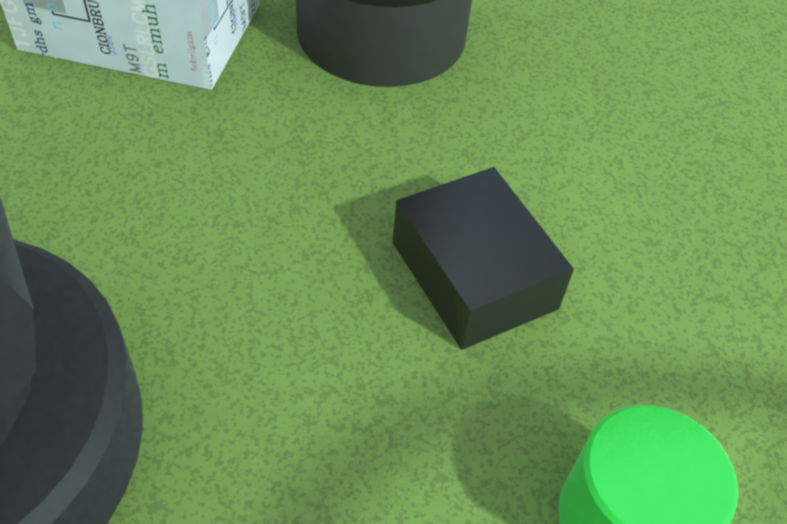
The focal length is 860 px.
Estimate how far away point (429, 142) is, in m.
0.345
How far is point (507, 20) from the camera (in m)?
0.397
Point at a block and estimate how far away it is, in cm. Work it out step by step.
Pixel: (479, 256)
Edge pixels: (438, 185), (525, 322)
Apparent size = sqrt((525 - 438)^2 + (322 - 185)^2) = 162 px
Real size ≈ 5.6 cm
Depth = focal length * real size / apparent size = 860 * 5.6 / 162 = 29.7 cm
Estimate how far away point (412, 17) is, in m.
0.338
